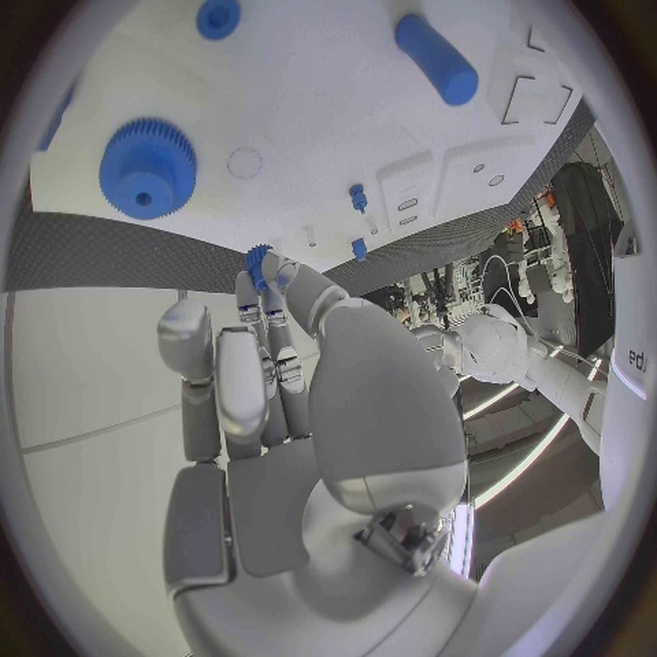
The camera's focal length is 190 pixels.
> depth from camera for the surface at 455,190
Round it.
6 inches
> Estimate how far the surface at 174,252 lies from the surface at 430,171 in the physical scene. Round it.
11 inches
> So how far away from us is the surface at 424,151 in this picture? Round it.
5 inches
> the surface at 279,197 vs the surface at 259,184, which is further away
the surface at 279,197
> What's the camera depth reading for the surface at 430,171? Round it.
5 inches
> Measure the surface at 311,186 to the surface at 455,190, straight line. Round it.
7 inches
